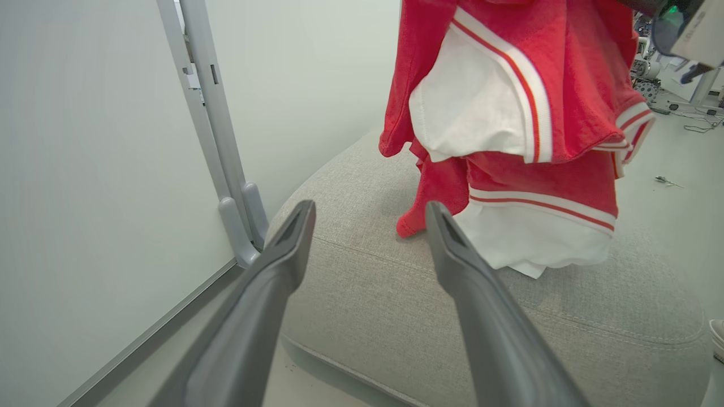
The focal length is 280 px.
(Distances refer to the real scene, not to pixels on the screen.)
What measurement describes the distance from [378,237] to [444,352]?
15.1cm

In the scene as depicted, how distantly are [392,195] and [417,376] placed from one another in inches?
9.37

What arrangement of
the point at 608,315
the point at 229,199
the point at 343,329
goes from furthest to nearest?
the point at 229,199, the point at 343,329, the point at 608,315

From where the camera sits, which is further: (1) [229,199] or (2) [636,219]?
(1) [229,199]

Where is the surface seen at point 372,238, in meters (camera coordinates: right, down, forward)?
(0.010, 0.028, 0.345)

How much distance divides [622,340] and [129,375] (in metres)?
0.688

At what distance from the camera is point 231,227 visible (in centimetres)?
59.3

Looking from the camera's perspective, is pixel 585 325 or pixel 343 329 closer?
pixel 585 325

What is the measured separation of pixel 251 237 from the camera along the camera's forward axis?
0.668m

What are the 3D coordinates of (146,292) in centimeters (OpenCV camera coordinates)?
(-38.5, 13.7, 47.3)

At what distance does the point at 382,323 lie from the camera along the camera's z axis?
0.332 m

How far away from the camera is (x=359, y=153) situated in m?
0.515

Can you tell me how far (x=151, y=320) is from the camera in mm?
501

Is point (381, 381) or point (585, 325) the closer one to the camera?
point (585, 325)

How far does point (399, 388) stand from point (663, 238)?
0.385m

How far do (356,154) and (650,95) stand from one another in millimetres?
3132

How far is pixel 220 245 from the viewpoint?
59.6 centimetres

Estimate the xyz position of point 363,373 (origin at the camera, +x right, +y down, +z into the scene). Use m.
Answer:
(0.000, 0.231, 0.400)

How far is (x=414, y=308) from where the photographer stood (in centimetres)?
31.2

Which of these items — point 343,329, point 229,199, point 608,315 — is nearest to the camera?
point 608,315

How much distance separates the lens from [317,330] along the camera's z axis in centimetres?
39.5

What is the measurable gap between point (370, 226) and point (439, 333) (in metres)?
0.149

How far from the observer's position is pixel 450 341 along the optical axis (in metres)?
0.302
